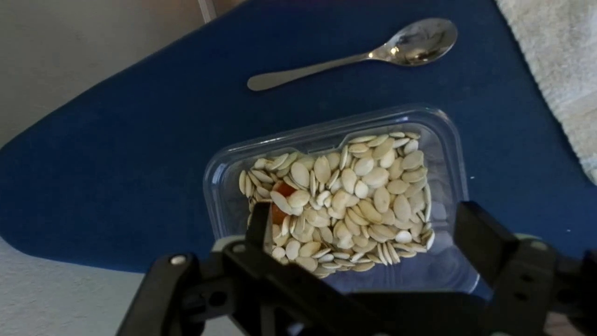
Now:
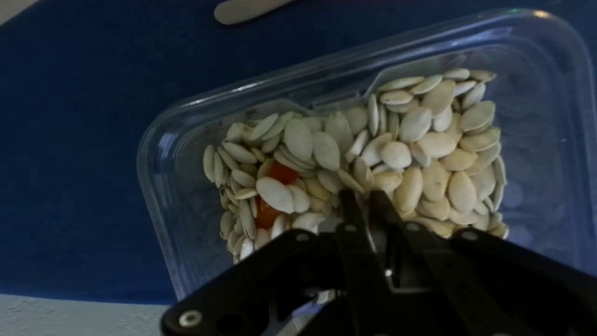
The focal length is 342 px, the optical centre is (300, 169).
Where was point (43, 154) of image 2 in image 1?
[125, 169]
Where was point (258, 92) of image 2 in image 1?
[275, 143]
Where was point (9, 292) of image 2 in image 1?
[91, 265]
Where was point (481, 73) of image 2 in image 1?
[411, 134]
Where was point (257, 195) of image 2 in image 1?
[272, 202]
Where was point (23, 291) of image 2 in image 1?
[101, 265]
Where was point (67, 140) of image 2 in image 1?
[143, 160]
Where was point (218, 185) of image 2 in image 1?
[248, 196]
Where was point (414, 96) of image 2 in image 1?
[369, 147]
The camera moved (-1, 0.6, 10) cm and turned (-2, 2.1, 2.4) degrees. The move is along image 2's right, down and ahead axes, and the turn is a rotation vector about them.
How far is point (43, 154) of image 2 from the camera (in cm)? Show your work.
Match in image 1: (125, 169)
Lens distortion: small
With the camera's turn undone = (125, 169) rotated by (2, -2.1, -2.4) degrees = (109, 165)
Parallax in x = 109 − 43 = 66 px
Pixels from centre = 109 − 300 = -191 px
Depth = (focal length × move right − pixels from centre × move ahead) / parallax = (342 × (-1) − (-191) × 10) / 66 = (-342 − (-1910)) / 66 = 1568 / 66 = 23.8 cm
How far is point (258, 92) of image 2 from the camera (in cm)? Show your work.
Match in image 1: (275, 143)
Lens distortion: small
With the camera's turn undone = (275, 143) rotated by (2, -2.1, -2.4) degrees = (261, 132)
Parallax in y = 132 − 92 = 40 px
Pixels from centre = 132 − 169 = -37 px
Depth = (focal length × move down − pixels from centre × move ahead) / parallax = (342 × 0.6 − (-37) × 10) / 40 = (205.2 − (-370)) / 40 = 575.2 / 40 = 14.4 cm
